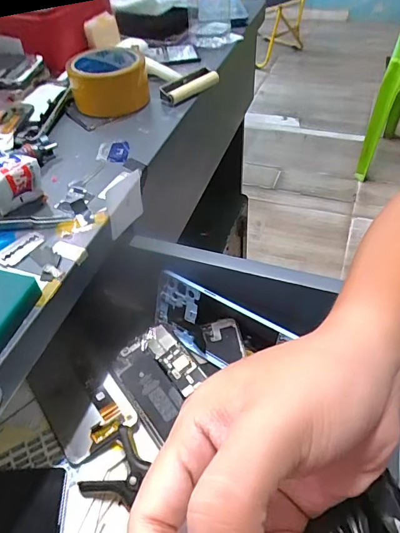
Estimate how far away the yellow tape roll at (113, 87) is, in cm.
52.3
